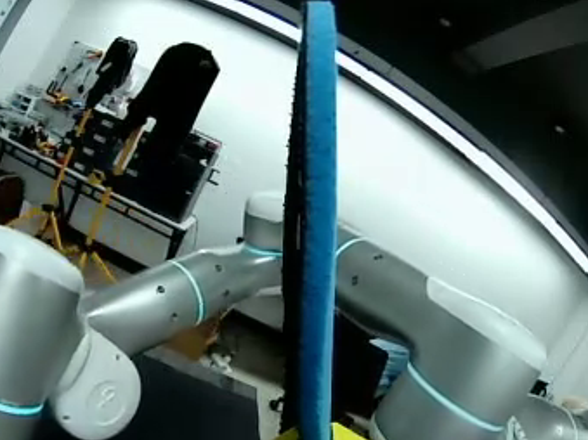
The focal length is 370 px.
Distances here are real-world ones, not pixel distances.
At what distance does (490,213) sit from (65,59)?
4.575 m

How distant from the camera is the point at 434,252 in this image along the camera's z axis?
11.304 feet

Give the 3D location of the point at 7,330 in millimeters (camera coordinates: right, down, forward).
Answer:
(-187, 59, 176)

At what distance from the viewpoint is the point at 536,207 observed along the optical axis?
125.52 inches

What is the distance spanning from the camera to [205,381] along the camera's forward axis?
918 millimetres

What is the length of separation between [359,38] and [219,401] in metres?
2.908

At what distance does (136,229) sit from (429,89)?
2.863 metres

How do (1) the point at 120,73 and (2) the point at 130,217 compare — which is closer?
(1) the point at 120,73

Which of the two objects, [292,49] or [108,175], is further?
[292,49]

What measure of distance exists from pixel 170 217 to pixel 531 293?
3.976 metres

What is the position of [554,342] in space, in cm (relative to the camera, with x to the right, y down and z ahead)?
(348.9, 149.7, 380.5)

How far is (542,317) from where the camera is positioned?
3709 millimetres

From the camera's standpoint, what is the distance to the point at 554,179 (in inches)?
124.44

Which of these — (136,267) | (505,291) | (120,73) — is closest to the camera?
(120,73)

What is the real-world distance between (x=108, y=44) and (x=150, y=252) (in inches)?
80.81

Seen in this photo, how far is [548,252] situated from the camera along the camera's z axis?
11.970 ft

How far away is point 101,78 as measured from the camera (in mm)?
2203

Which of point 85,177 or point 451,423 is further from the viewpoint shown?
point 85,177

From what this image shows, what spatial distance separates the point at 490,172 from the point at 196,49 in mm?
2808

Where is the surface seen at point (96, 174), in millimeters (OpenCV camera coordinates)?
(-1529, -413, 2553)

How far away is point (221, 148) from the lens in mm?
3091

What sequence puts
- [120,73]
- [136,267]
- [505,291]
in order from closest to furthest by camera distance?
[120,73], [136,267], [505,291]

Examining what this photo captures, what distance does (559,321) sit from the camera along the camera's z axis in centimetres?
376.1
